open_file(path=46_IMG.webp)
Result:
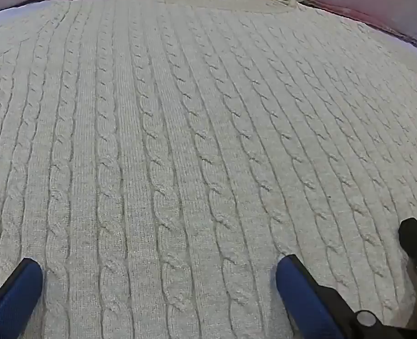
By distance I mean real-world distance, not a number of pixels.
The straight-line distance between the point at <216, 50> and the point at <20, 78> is 14.6 cm.
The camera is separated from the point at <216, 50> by 19.9 cm.
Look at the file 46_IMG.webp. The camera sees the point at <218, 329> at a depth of 8.7 cm.
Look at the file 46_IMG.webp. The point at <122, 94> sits 15.6 cm from the camera.
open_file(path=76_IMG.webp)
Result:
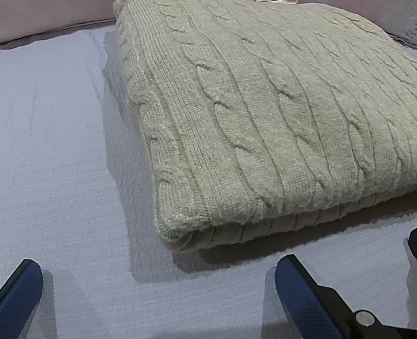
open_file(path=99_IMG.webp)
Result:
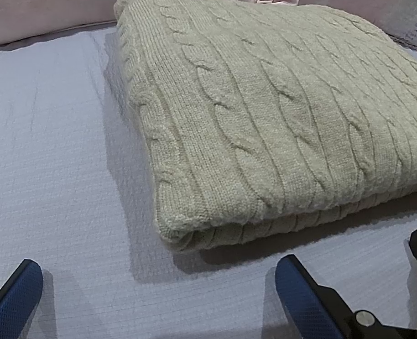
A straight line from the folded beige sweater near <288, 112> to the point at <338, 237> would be 6.8 cm long.
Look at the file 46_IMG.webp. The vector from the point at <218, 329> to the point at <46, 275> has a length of 6.7 cm.
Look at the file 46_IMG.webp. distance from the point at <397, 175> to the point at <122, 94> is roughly 17.5 cm
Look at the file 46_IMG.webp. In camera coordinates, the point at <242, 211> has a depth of 11.8 cm.
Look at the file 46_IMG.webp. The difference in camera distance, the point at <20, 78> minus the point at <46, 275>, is 7.3 cm.
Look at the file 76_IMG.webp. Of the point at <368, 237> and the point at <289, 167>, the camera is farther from the point at <368, 237>.
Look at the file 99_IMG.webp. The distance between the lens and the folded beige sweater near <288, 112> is 11.6 cm.
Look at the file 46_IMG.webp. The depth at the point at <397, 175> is 14.7 cm.
